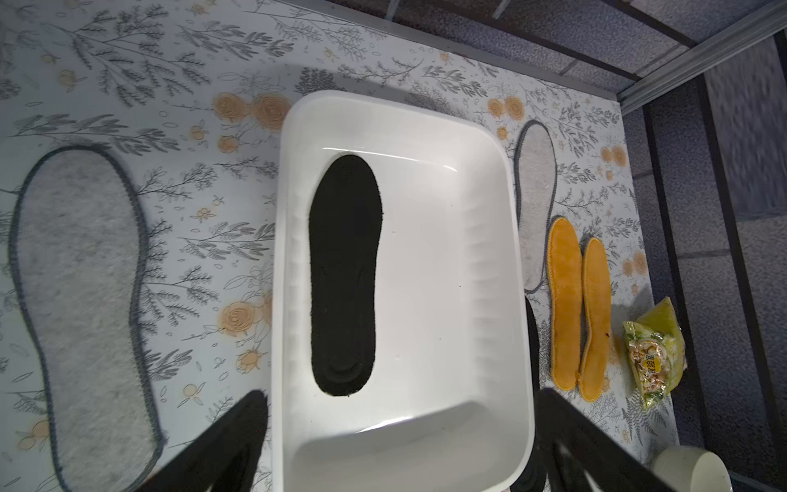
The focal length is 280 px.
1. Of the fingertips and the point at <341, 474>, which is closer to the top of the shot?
The fingertips are nearer the top of the shot than the point at <341, 474>.
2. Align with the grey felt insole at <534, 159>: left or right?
Right!
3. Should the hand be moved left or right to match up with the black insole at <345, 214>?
Left, I think.
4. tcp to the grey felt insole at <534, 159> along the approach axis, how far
Still 37.9 centimeters.
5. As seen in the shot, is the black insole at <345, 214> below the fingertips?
No.
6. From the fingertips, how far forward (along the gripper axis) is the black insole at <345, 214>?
Still 21.3 centimeters.
